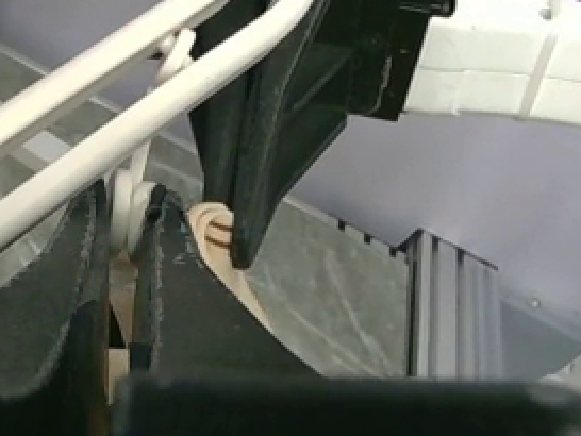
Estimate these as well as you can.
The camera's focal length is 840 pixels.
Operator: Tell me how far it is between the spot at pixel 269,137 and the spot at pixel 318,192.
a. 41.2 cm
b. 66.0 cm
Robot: b
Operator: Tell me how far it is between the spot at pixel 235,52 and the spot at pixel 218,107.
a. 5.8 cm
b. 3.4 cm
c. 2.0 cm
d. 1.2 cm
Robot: a
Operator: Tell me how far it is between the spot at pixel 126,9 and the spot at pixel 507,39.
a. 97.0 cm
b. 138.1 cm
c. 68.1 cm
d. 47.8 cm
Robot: d
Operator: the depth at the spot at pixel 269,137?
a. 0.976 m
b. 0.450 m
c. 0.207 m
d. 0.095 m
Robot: c
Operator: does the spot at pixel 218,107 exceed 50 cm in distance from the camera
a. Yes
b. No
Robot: b
